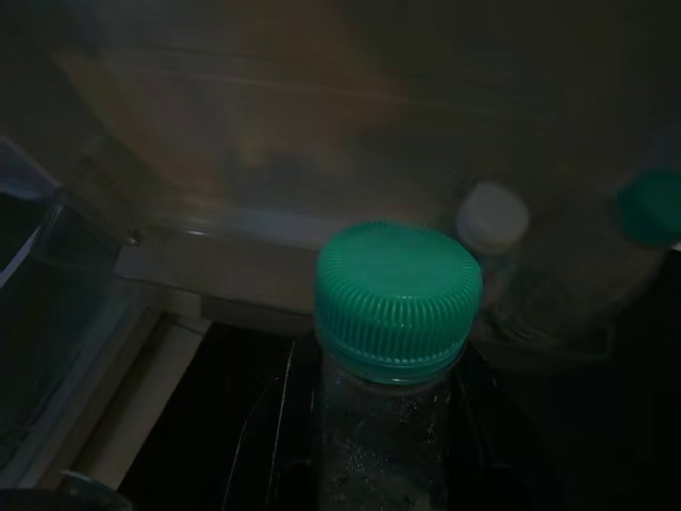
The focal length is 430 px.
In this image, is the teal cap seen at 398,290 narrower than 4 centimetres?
Yes.
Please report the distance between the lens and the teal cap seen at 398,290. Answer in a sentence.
The depth is 6.7 centimetres.
